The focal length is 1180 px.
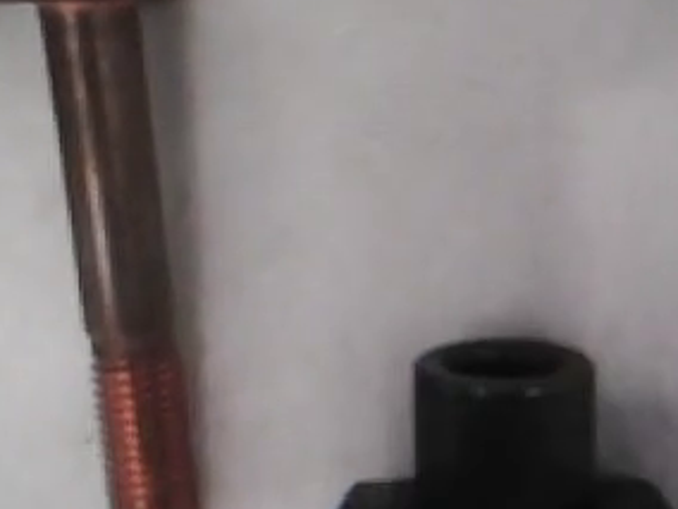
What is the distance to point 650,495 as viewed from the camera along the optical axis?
0.353ft

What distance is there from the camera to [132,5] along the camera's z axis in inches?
4.91

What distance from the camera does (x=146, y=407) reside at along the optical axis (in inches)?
5.17

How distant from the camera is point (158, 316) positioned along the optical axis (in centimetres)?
13.1

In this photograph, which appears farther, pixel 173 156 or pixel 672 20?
pixel 173 156

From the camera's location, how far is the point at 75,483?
147 mm

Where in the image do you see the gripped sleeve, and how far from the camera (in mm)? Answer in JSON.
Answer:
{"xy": [500, 426], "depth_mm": 105}

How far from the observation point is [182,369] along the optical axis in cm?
13.4

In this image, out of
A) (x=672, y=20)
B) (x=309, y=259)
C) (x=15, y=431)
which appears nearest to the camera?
(x=672, y=20)

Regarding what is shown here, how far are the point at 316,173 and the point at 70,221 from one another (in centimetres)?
2.7

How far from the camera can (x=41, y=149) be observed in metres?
0.140

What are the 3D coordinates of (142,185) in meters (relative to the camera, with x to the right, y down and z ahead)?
(-0.021, -0.007, 0.129)

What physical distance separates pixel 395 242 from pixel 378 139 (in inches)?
0.43

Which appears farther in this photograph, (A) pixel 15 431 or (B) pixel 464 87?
(A) pixel 15 431

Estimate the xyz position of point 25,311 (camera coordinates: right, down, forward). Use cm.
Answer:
(-3.7, 0.7, 14.5)

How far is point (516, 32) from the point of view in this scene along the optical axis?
0.374 feet

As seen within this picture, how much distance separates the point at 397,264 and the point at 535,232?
16 millimetres

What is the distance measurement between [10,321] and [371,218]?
0.049 metres
